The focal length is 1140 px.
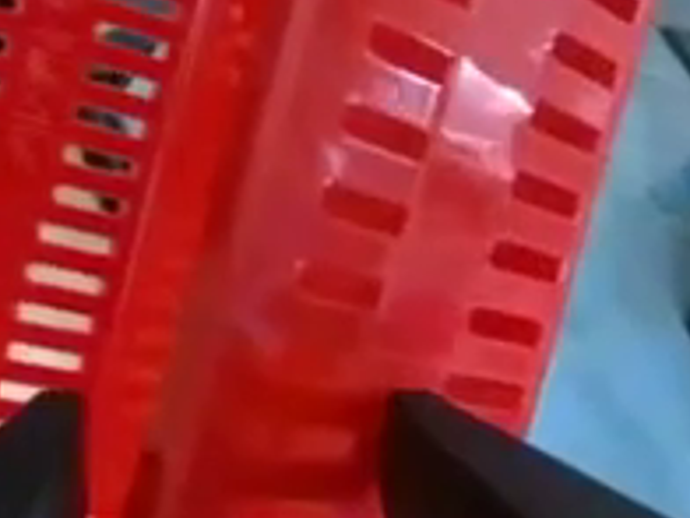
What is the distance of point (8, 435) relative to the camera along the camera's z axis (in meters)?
0.093

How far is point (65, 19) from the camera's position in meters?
0.207

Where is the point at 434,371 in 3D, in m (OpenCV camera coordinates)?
(0.009, 0.012, 0.124)

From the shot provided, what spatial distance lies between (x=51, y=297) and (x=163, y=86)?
0.046 metres

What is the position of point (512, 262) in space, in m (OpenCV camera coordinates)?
(0.017, 0.000, 0.130)

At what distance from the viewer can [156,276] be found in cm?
22.0

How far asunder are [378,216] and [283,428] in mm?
22

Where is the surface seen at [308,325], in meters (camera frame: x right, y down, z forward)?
(-0.004, 0.006, 0.109)

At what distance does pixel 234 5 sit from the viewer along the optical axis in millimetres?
220

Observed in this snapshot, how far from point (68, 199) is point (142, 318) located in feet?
0.090

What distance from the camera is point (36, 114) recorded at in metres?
0.207

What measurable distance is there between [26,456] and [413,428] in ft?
0.111

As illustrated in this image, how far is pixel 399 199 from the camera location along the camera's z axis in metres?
0.115

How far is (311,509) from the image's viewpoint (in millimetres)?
114

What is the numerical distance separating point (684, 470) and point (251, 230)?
192.8 cm

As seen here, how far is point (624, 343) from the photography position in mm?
2023

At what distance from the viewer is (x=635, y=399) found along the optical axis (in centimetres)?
194.6

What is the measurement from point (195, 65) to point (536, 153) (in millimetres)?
107
